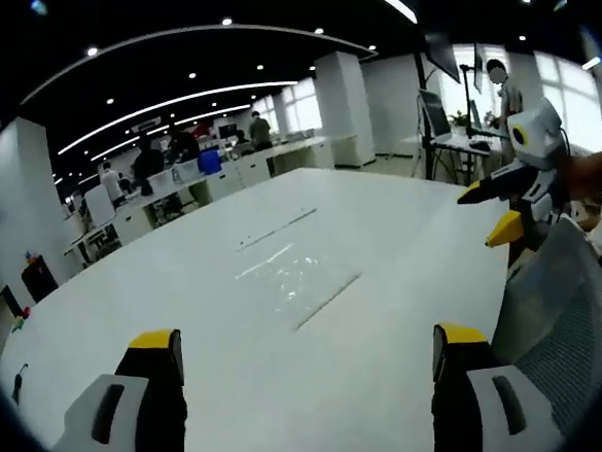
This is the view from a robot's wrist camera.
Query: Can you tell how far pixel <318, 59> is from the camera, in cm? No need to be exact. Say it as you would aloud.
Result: Three hundred eighty-eight centimetres
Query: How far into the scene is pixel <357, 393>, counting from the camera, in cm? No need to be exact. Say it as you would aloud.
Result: Twenty centimetres
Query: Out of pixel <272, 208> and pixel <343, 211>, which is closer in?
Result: Pixel <343, 211>
